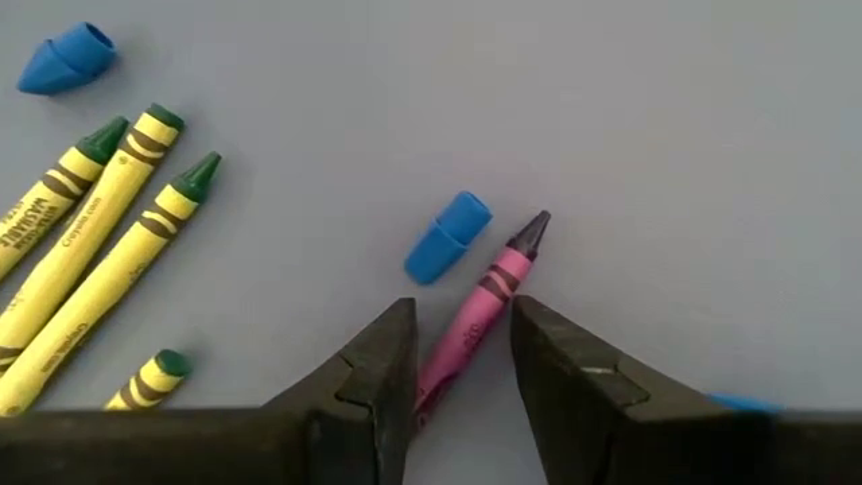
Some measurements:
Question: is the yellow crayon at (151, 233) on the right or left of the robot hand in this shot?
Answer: left

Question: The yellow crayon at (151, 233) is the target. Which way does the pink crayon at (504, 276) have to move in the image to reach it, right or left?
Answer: left

